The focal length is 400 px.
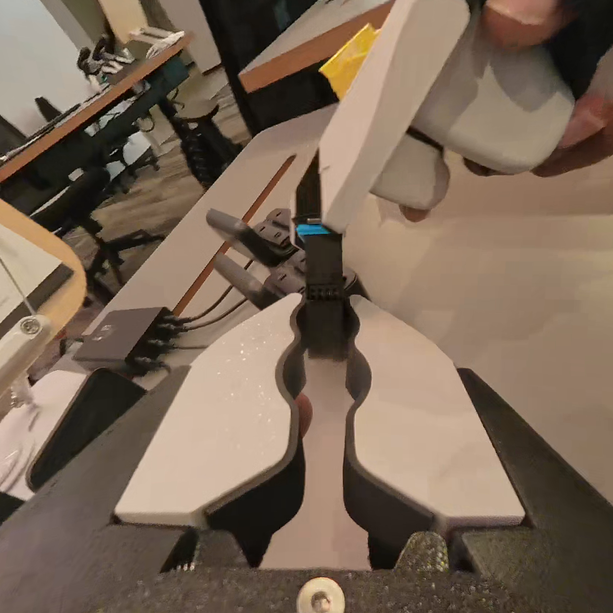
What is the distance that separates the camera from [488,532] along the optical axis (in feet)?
0.19

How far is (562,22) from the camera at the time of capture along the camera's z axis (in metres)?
0.09

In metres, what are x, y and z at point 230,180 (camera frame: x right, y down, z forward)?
(-0.121, -0.203, 0.680)

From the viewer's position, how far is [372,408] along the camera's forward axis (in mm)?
81

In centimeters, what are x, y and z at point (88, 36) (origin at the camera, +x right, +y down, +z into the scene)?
(-248.6, -307.8, 496.2)

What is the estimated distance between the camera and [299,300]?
12.0 centimetres

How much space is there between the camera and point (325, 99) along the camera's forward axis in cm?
87.3

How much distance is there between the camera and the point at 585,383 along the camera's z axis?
189 millimetres

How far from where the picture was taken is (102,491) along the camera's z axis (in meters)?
0.07

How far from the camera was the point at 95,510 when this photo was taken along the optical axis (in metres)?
0.06

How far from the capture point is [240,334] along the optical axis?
10.6 cm

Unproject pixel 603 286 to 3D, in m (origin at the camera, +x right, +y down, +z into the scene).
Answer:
(0.171, -0.010, 0.221)
